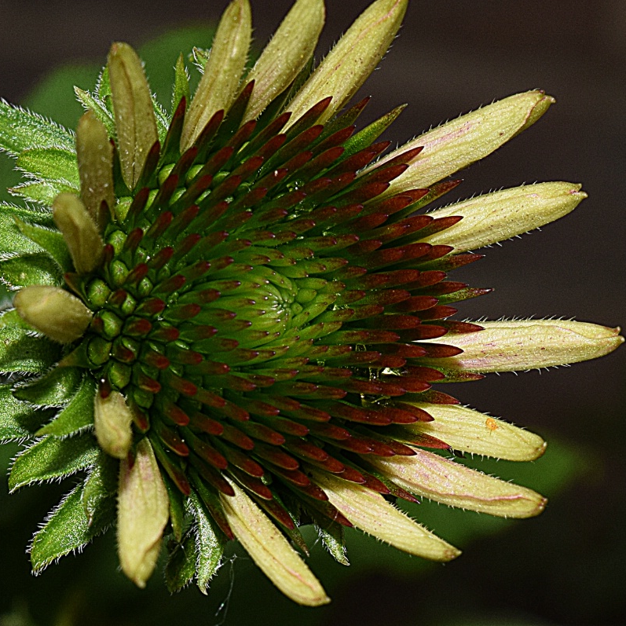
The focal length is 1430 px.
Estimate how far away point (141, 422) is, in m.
0.09
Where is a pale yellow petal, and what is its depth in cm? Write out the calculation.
Location: (458, 485)
Opposite edges: (363, 456), (543, 507)
Apparent size = √((543 − 363)² + (507 − 456)²) = 187 px
True size ≈ 1.1 cm
Depth = focal length × true size ÷ apparent size = 1430 × 1.1 ÷ 187 = 8.4 cm
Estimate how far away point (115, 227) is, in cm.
8.8
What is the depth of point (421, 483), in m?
0.09
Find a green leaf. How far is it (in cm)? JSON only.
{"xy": [0, 122], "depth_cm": 9.1}
